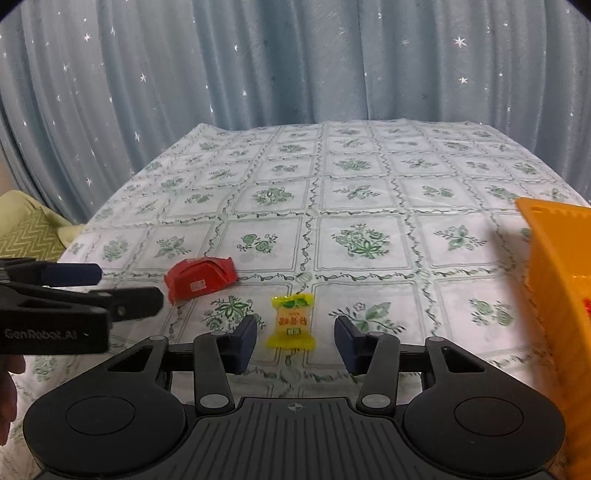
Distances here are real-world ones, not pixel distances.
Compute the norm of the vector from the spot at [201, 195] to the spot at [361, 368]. ~13 in
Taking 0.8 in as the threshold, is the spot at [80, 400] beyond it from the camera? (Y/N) Y
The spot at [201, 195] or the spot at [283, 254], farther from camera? The spot at [201, 195]
